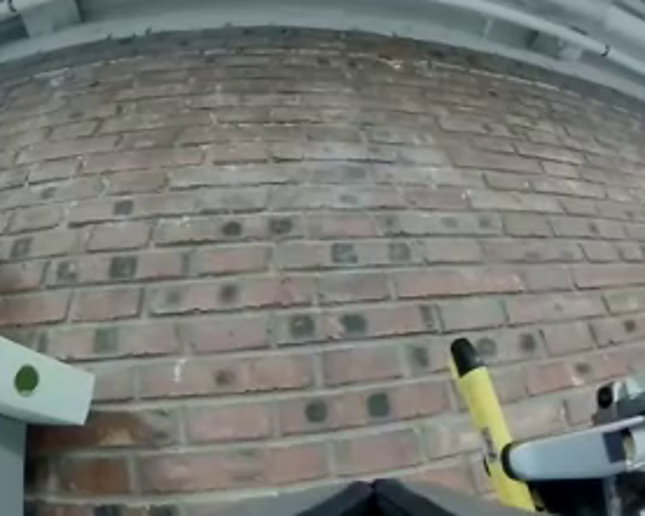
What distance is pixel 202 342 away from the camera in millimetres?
470

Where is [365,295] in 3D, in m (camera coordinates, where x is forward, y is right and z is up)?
(0.521, 0.064, -0.055)

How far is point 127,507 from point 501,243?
709mm

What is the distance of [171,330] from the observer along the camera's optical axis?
0.476 meters

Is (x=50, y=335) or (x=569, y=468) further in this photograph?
(x=50, y=335)

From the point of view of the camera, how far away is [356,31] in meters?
1.003

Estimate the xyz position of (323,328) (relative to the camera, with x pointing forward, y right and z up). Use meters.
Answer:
(0.490, 0.000, -0.098)

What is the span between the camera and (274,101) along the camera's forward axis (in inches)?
30.11

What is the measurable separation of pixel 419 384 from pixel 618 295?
0.484 metres

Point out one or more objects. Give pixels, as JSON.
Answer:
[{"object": "knife", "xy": [477, 421]}]

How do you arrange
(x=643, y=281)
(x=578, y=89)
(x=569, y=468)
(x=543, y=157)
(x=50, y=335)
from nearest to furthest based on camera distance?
(x=569, y=468) → (x=50, y=335) → (x=643, y=281) → (x=543, y=157) → (x=578, y=89)

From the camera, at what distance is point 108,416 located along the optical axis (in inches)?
16.01

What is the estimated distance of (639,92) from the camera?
44.97 inches

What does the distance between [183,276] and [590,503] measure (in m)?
0.544

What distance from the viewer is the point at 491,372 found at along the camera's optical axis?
18.30 inches

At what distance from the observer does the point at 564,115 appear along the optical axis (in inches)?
35.54

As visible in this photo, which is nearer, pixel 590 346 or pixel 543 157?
pixel 590 346

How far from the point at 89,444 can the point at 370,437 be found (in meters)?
0.369
